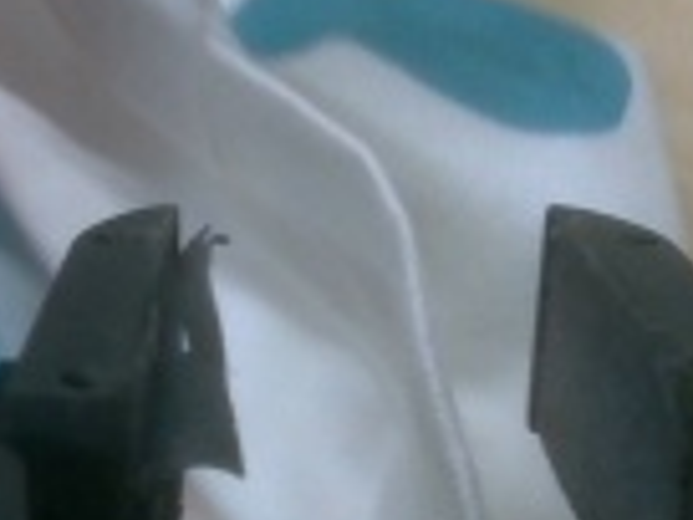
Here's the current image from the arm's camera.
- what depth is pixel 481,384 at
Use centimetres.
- 18.1 cm
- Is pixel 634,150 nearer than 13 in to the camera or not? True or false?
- true
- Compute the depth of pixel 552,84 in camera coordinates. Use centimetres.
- 20.6 cm
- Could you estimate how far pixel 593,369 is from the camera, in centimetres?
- 9.1 cm
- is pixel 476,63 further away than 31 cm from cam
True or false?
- false
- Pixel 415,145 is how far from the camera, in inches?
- 7.9 in
